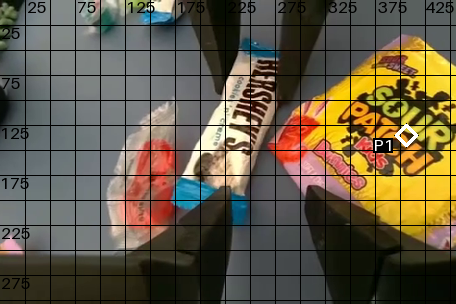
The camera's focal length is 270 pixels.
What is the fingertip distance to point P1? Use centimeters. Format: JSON {"answer_cm": 5.3}
